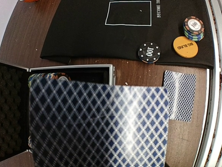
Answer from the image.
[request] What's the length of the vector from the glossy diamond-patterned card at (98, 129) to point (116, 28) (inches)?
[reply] roughly 9.2 in
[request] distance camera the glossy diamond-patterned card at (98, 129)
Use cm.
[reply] roughly 5.0 cm
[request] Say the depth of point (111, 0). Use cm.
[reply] roughly 25.8 cm
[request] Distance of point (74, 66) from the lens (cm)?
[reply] roughly 22.6 cm
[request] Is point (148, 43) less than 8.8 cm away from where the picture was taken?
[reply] no
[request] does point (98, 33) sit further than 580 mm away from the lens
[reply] no
